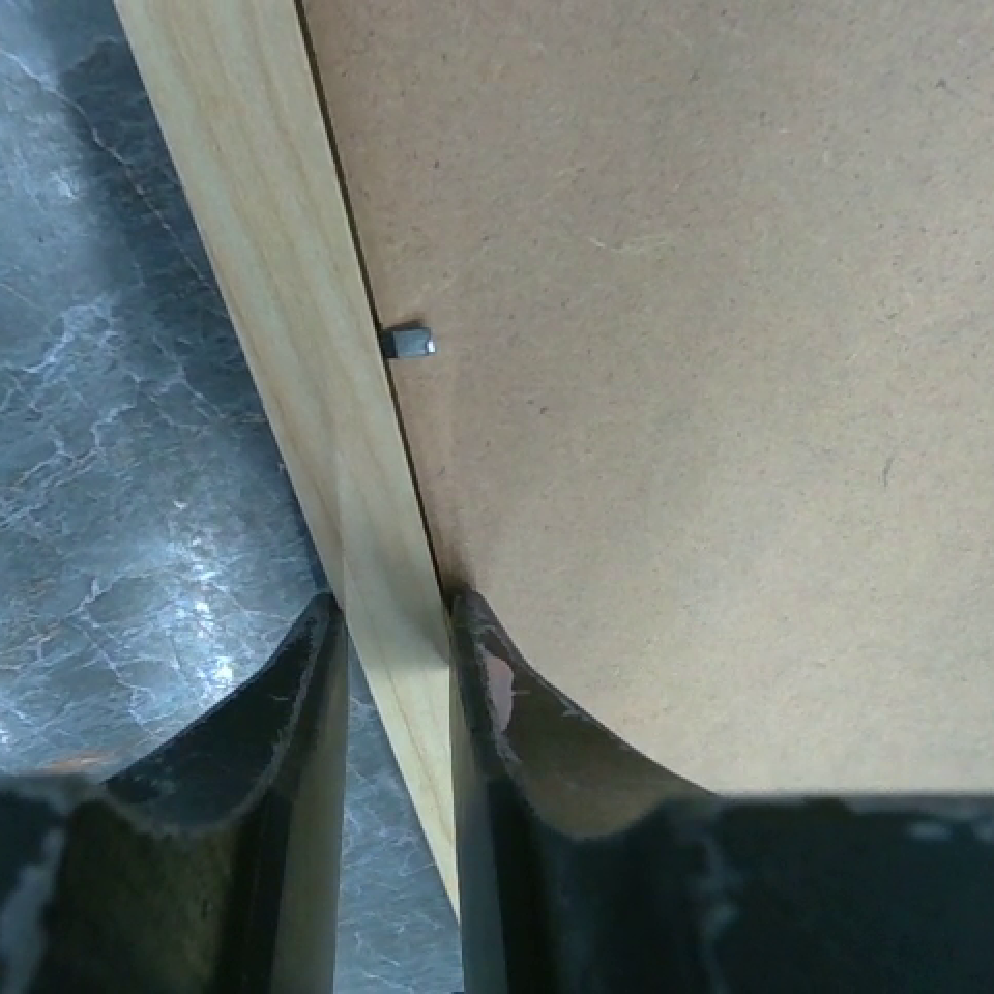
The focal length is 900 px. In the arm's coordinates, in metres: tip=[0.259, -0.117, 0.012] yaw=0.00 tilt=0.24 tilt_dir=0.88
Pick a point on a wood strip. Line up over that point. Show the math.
Wood strip: at (222, 52)
Spot straight below the gripper: (395, 599)
Gap right in the picture ≈ -0.017 m
Gap up in the picture ≈ 0.087 m
Picture right, in the arm's axes = (cos(yaw), sin(yaw)) = (cos(0.00), sin(0.00)) = (1.000, 0.000)
Picture up, in the arm's axes = (-sin(yaw), cos(yaw)) = (0.000, 1.000)
Move = gap right × picture right + gap up × picture up = -0.017 × (1.000, 0.000) + 0.087 × (0.000, 1.000) = (-0.017, 0.087) m
Target = tip + move = (0.259, -0.117) + (-0.017, 0.087) = (0.242, -0.030) m
Length of the move = √((-0.017)² + 0.087²) = 0.089 m
Lined up already (within 0.02 m)? 0.089 ≥ 0.02, so no
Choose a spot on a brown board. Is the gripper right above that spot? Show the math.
Brown board: at (825, 257)
Spot straight below the gripper: (395, 599)
Gap right in the picture ≈ 0.060 m
Gap up in the picture ≈ 0.058 m
Picture right, in the arm's axes = (cos(yaw), sin(yaw)) = (cos(0.00), sin(0.00)) = (1.000, 0.000)
Picture up, in the arm's axes = (-sin(yaw), cos(yaw)) = (0.000, 1.000)
Move = gap right × picture right + gap up × picture up = 0.060 × (1.000, 0.000) + 0.058 × (0.000, 1.000) = (0.060, 0.058) m
Target = tip + move = (0.259, -0.117) + (0.060, 0.058) = (0.319, -0.059) m
Length of the move = √(0.060² + 0.058²) = 0.083 m
Lined up (within 0.02 m)? 0.083 ≥ 0.02, so no
